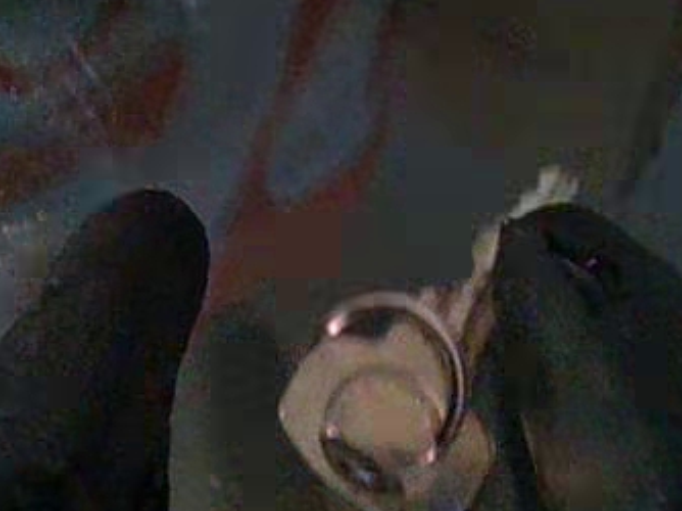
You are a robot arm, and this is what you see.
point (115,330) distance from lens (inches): 3
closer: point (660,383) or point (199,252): point (660,383)
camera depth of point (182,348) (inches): 4
